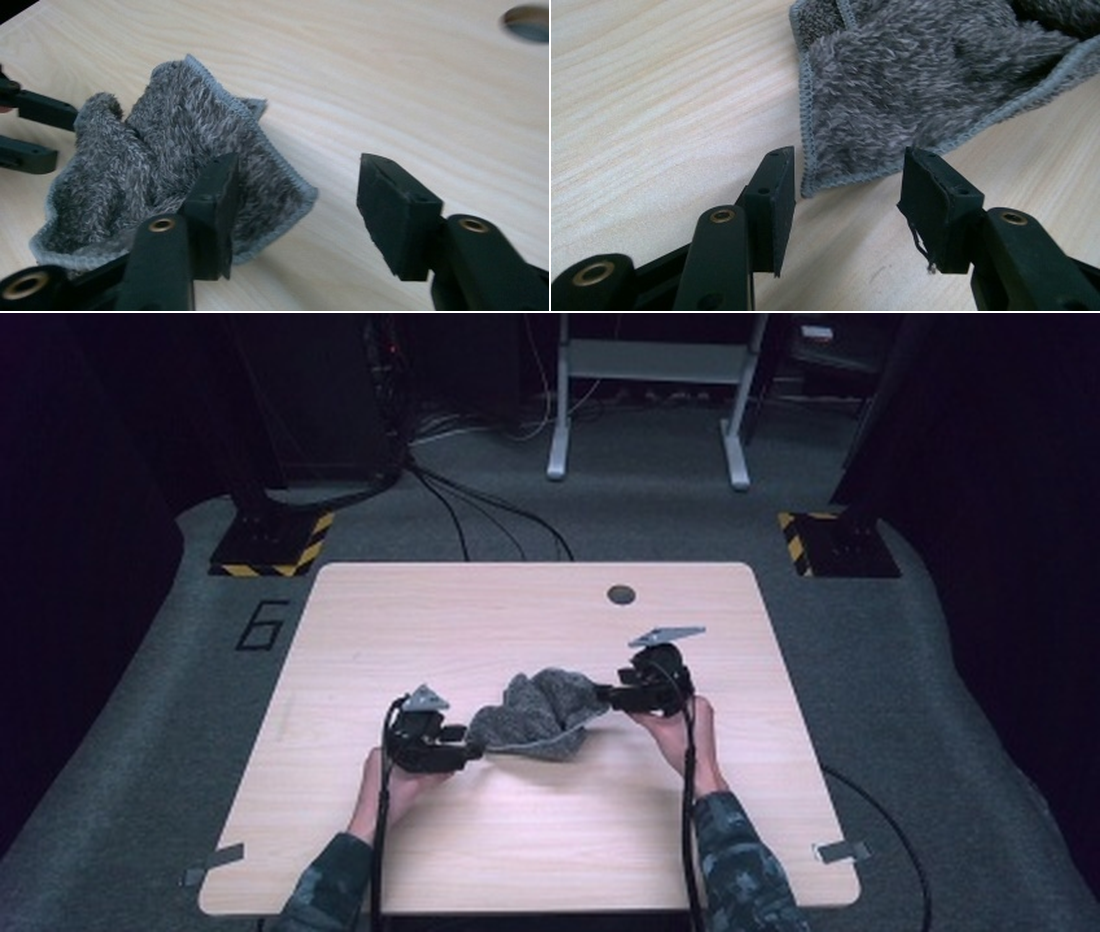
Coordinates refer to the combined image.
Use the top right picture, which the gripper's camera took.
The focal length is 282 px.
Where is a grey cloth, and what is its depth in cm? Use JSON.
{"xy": [913, 83], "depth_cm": 13.3}
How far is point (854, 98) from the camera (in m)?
0.131
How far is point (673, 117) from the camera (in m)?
0.129
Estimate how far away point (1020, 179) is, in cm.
15.4
